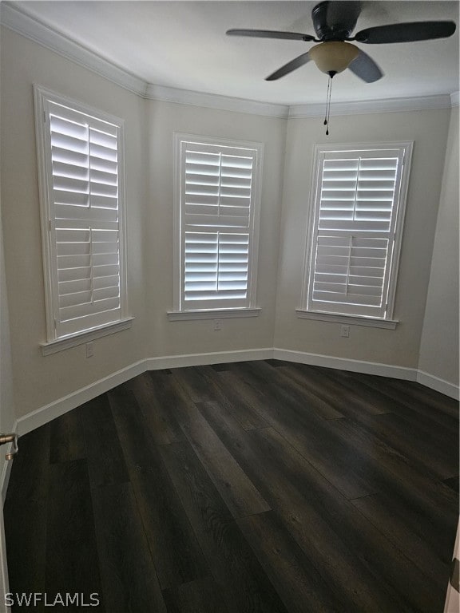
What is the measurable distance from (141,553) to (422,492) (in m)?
1.63

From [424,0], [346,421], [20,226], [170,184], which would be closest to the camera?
[424,0]

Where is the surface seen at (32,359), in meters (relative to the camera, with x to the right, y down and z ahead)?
(-1.42, 0.38, 2.69)

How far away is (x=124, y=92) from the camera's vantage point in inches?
128

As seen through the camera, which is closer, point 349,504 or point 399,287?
point 349,504

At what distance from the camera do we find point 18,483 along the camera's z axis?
7.16 feet

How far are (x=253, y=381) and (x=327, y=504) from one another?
174 cm

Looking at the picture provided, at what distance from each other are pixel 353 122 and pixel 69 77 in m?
2.64

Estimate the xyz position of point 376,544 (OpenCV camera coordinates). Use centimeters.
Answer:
(72, 118, 186)

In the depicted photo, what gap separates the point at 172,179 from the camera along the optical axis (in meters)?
3.68

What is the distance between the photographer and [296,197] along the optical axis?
408 cm

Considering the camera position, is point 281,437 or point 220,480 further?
point 281,437

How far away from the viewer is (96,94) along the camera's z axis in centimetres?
297

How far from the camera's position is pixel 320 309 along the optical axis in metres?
4.18

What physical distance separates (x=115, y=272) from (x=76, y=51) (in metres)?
1.68

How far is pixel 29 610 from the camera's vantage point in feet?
4.88

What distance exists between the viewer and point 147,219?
12.1 feet

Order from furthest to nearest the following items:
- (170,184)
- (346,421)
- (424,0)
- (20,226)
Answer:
(170,184)
(346,421)
(20,226)
(424,0)

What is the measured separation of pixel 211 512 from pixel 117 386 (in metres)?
1.81

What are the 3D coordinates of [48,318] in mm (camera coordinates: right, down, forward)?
(-1335, 85, 2756)

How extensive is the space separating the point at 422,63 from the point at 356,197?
1275mm

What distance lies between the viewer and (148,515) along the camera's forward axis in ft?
6.53
